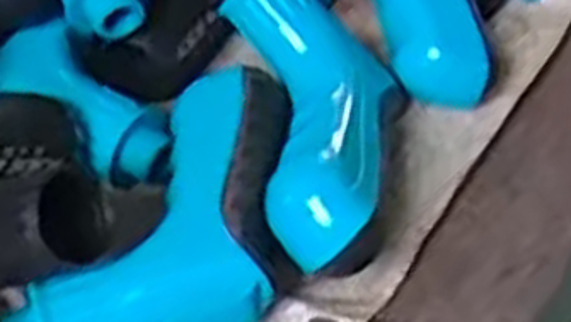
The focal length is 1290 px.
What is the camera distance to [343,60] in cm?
51.6

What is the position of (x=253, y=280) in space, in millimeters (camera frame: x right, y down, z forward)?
(-11, 40, 436)

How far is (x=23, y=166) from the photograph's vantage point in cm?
46.2

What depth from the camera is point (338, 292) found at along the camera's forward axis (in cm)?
47.7

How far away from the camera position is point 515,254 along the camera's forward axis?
1.627ft

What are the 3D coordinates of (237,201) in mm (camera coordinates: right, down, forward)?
(-17, 14, 458)

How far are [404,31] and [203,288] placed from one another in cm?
16.6

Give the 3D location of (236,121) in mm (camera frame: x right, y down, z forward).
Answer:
(-19, -15, 487)

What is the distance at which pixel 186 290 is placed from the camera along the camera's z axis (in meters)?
0.435

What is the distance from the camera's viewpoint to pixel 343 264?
45.2 centimetres

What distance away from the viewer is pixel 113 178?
0.499 metres

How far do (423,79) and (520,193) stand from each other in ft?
0.207

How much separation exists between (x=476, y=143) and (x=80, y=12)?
168 millimetres

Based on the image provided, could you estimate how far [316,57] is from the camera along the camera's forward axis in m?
0.518

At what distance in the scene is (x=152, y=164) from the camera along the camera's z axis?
1.630 feet

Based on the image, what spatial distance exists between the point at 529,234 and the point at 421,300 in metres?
0.058

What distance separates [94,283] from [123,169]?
0.070 m
